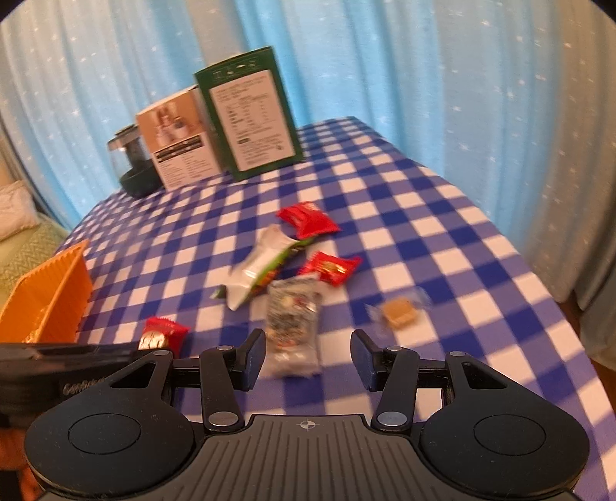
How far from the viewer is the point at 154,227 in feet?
1.392

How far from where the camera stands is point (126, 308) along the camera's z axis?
0.296 meters

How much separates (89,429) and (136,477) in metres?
0.019

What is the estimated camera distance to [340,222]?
1.030ft

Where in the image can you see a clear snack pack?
(293, 326)

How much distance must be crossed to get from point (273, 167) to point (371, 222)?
234 millimetres

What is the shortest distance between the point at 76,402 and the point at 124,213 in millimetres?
617

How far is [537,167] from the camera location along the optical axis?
66.2 cm

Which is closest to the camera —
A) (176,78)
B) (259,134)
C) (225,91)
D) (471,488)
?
(471,488)

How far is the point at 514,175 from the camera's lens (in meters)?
0.678

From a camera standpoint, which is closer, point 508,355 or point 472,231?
point 508,355

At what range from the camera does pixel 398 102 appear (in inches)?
25.65

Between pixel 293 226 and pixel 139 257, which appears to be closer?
pixel 293 226

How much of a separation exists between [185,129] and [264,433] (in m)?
0.556

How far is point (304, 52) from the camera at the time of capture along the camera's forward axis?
0.551 metres

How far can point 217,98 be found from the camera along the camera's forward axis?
372 millimetres

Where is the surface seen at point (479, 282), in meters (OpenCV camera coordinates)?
(0.143, 0.012, 0.209)

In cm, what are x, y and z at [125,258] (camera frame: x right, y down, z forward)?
(-28.1, -1.3, 38.3)
